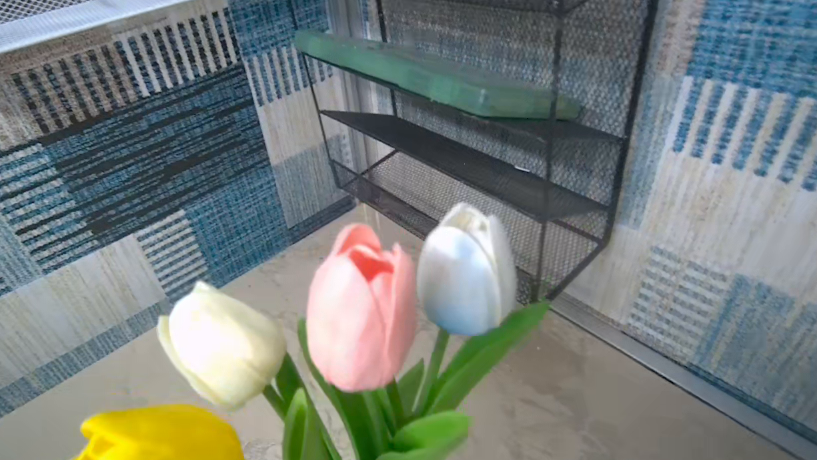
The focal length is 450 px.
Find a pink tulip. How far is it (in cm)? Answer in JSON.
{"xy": [363, 282], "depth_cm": 11.5}
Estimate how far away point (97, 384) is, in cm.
54.8
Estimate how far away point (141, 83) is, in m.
0.531
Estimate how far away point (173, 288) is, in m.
0.667
